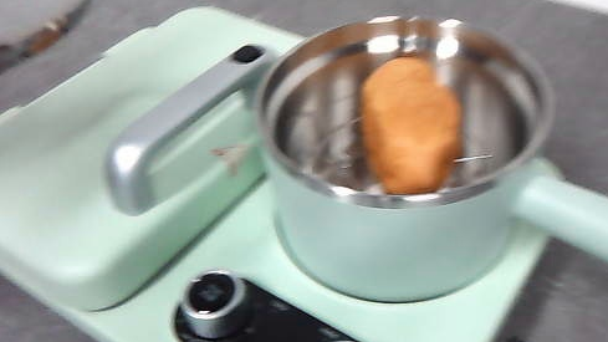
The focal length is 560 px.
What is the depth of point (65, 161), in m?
0.35
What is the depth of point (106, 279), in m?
0.31
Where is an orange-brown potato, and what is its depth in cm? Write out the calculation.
Pixel: (409, 124)
Opposite edges: (361, 125), (460, 125)
Span in pixels = 460 - 361 = 99 px
True span ~ 5.5 cm
Distance = focal length * true span / span in pixels = 560 * 5.5 / 99 = 31.1 cm
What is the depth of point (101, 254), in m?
0.30
